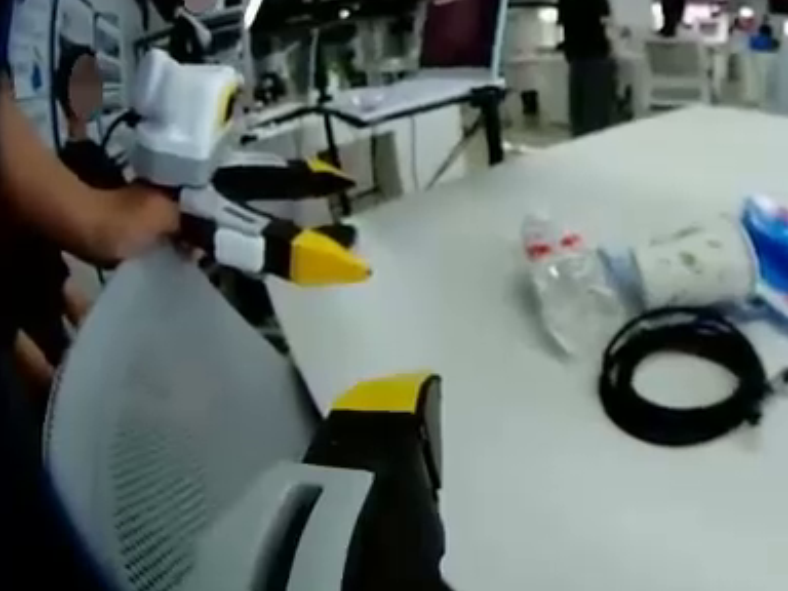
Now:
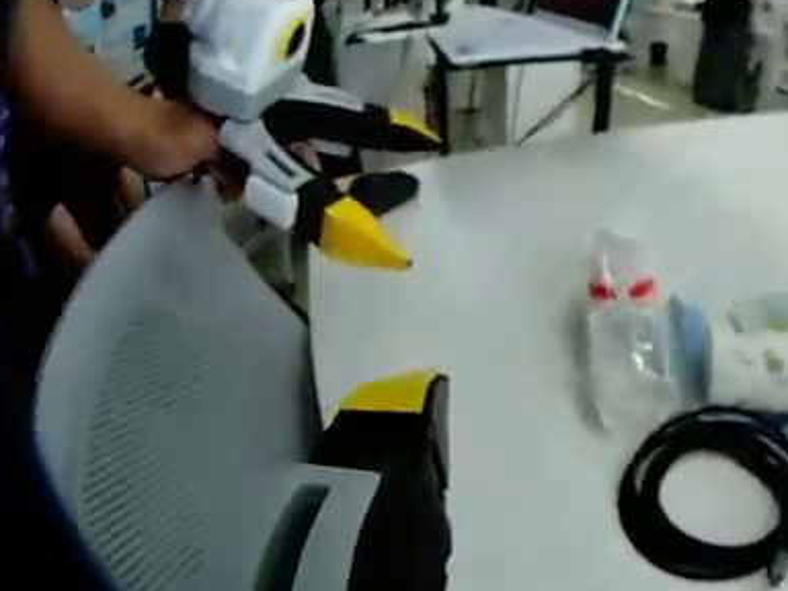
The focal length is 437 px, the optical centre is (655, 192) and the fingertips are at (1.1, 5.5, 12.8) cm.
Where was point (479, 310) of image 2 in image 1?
[438, 305]
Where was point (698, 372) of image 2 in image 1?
[634, 292]
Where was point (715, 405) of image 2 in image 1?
[653, 308]
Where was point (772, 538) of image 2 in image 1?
[739, 395]
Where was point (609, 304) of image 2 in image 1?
[546, 259]
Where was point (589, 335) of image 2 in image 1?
[539, 295]
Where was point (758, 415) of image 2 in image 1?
[694, 310]
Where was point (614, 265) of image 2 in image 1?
[543, 232]
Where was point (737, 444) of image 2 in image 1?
[687, 340]
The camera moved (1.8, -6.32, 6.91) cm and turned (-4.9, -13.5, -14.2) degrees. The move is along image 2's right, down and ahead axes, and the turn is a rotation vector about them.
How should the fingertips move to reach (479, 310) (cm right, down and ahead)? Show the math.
Same point in image 1: (438, 305)
Lens distortion: significant, but it mostly cancels in the depth
Without the rotation = (438, 305) rotated by (4.9, 13.5, 14.2) degrees = (542, 219)
Disparity in y = 219 - 310 = -91 px
Pixels from centre = 219 - 192 = 27 px
Depth = (focal length · move down - pixels from centre · move ahead) / disparity = (437 · (-6.32) - 27 · 6.91) / (-91) = (-2761.84 - 186.57) / (-91) = -2948.41 / (-91) = 32.4 cm
Right of the camera ≈ -14.3 cm
Down from the camera ≈ 9.6 cm
Offset = (right, down, depth) - fingertips = (-14.3, 9.6, 32.4) - (1.1, 5.5, 12.8) = (-15.4, 4.1, 19.6) cm
Is that point where the fingertips would close? no
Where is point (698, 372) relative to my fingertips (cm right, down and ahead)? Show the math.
Same point in image 1: (634, 292)
Lens distortion: too large to triangulate
Depth ≈ 27.2 cm
Right of the camera ≈ 2.9 cm
Down from the camera ≈ 12.0 cm
Offset = (right, down, depth) - fingertips = (2.9, 12.0, 27.2) - (1.1, 5.5, 12.8) = (1.8, 6.5, 14.4) cm
Is that point where the fingertips would close? no
